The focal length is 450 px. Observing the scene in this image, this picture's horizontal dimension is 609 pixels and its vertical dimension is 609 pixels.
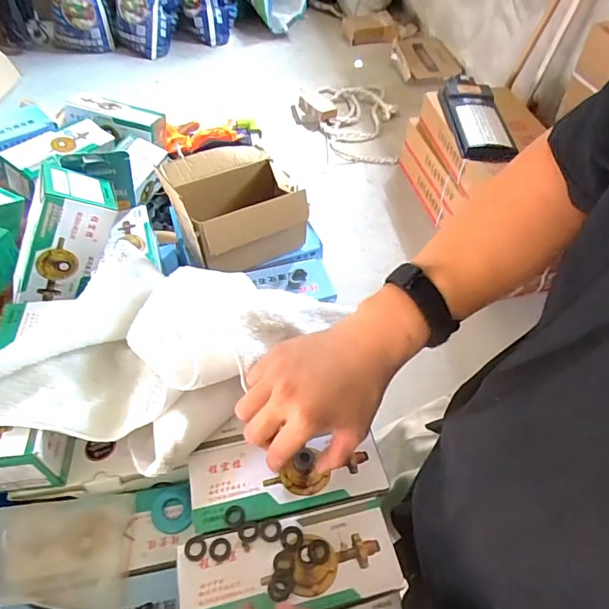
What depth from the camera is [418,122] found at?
6.828 feet

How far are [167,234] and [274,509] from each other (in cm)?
54.7

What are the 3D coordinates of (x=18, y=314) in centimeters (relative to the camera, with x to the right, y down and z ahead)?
(-31.2, 1.1, 49.5)

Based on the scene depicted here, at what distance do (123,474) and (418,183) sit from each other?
6.833ft

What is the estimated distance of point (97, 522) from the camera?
45.5 cm

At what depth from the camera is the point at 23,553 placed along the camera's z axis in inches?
16.70

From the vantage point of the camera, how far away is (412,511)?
409 millimetres

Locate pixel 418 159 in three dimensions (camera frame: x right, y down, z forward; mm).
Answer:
(543, -687, 2150)

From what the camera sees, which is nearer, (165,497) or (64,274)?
(165,497)

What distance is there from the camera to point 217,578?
1.209 feet

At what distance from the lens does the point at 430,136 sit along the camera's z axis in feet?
6.490

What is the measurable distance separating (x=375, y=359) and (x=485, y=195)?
0.557 feet

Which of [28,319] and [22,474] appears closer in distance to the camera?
[22,474]

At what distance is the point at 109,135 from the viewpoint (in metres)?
0.859

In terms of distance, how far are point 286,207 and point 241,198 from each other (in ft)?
0.286

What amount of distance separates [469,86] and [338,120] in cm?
83.7

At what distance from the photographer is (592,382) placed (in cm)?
22.3

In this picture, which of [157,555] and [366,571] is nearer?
[366,571]

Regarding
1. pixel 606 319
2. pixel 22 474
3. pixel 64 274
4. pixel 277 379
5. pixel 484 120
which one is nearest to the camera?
pixel 606 319

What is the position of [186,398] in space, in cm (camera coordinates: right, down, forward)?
(-11.0, 8.8, 42.4)

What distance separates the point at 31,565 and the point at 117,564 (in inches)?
3.03

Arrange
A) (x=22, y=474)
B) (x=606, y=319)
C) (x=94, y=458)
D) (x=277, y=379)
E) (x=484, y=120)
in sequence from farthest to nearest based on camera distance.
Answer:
(x=484, y=120)
(x=94, y=458)
(x=22, y=474)
(x=277, y=379)
(x=606, y=319)

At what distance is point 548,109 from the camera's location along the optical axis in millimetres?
2395
